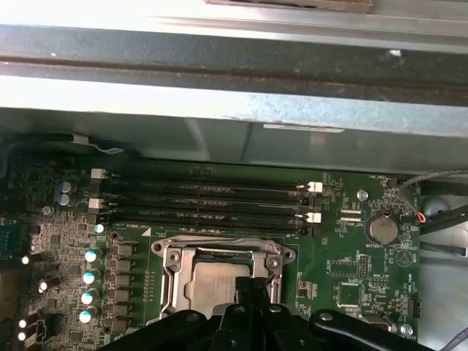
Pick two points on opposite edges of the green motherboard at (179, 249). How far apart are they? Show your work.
True size ~ 27.4 cm
Edges: (41, 254), (418, 242)
Size in the image = sqrt((418 - 41)**2 + (254 - 242)**2) = 377 px
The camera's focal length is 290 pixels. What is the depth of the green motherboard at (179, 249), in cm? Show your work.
Depth = focal length * true size / size in the image = 290 * 27.4 / 377 = 21.1 cm
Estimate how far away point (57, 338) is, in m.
0.203
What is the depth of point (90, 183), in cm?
21.0
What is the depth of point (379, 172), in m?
0.209
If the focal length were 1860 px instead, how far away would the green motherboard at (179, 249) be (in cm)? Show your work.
Depth = focal length * true size / size in the image = 1860 * 27.4 / 377 = 135.2 cm
